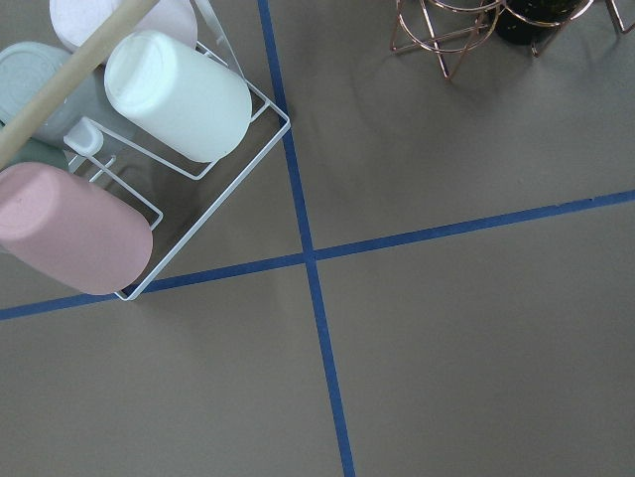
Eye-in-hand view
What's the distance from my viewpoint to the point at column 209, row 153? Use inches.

13.7 in

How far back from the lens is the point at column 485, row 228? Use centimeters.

42.4 cm

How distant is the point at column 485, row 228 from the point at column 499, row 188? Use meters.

0.040 m

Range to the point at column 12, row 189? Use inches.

11.1 in

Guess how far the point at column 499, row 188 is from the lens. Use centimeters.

42.7 cm

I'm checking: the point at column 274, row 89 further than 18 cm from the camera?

yes

